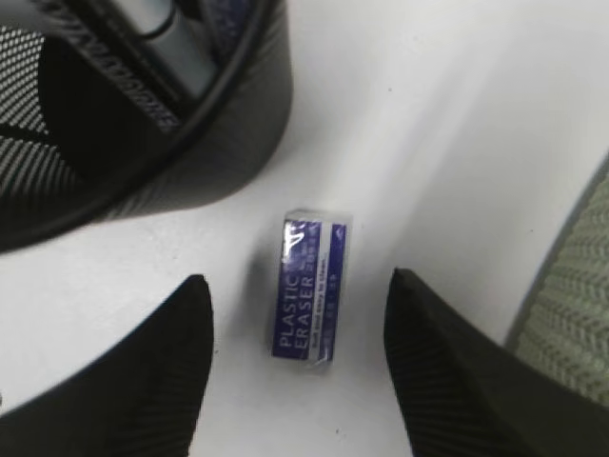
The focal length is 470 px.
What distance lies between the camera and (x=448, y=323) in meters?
0.091

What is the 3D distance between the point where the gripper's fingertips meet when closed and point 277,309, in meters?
0.014

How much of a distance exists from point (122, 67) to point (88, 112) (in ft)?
0.165

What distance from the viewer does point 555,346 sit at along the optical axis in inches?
5.15

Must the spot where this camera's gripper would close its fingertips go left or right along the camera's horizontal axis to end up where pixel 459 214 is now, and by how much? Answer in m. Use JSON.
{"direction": "right", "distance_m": 0.047}

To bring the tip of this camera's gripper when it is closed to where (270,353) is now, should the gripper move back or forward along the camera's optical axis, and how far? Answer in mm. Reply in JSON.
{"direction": "forward", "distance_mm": 23}

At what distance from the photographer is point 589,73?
13.9 cm

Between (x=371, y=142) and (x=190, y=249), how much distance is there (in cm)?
6.4

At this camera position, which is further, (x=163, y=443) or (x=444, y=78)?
(x=444, y=78)

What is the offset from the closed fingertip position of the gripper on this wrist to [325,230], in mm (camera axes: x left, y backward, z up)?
(-7, -10, 20)

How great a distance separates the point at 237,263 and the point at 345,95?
6.0 centimetres

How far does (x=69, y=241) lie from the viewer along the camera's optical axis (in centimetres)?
14.1

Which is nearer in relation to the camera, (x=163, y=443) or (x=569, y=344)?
(x=163, y=443)

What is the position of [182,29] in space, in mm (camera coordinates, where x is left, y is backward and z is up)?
(27, -103, 40)

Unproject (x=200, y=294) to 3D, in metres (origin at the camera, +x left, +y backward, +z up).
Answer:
(0.024, -0.105, -0.019)

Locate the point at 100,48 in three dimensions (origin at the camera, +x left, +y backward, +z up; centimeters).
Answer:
(3.9, -8.9, 3.1)

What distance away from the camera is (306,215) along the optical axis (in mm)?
137

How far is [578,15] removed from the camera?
13.9 cm

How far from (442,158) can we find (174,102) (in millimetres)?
79

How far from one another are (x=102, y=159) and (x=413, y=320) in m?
0.099

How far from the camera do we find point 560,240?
0.143 metres

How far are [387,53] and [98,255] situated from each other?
0.105m

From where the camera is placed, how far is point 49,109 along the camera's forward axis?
0.443ft

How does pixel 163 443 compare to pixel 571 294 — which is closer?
pixel 163 443

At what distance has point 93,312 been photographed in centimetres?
14.3
